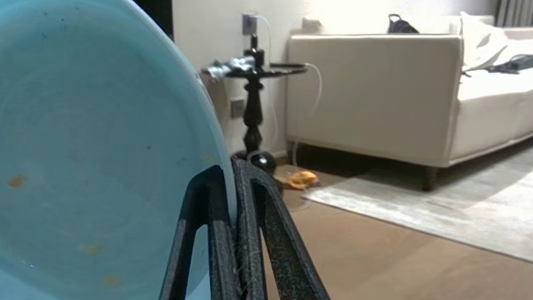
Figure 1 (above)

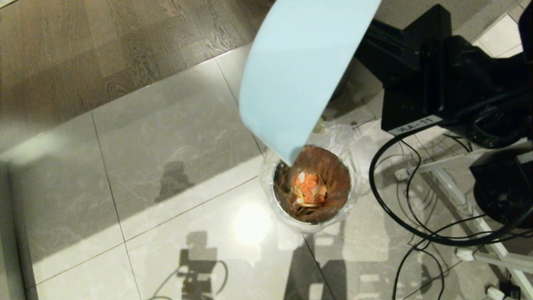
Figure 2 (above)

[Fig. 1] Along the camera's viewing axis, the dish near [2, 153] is 0.16 m out.
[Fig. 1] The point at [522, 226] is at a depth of 2.25 m.
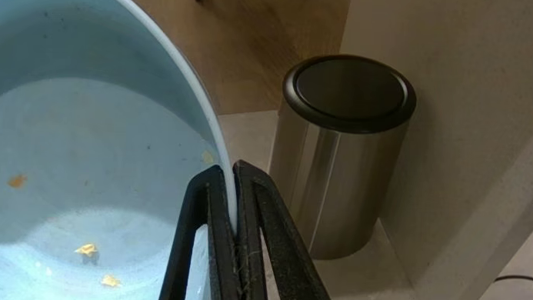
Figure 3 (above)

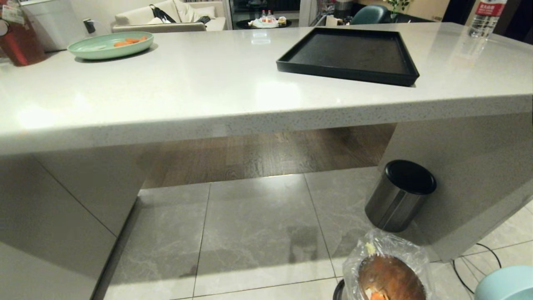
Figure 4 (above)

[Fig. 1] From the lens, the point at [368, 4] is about 3.03 m away.
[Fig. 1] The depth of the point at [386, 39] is 2.28 m.
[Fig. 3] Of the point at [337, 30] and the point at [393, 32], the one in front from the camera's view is the point at [393, 32].
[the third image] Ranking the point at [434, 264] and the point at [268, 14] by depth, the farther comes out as the point at [268, 14].
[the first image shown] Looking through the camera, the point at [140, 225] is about 0.17 m away.
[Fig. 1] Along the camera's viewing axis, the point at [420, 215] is 2.32 m out.
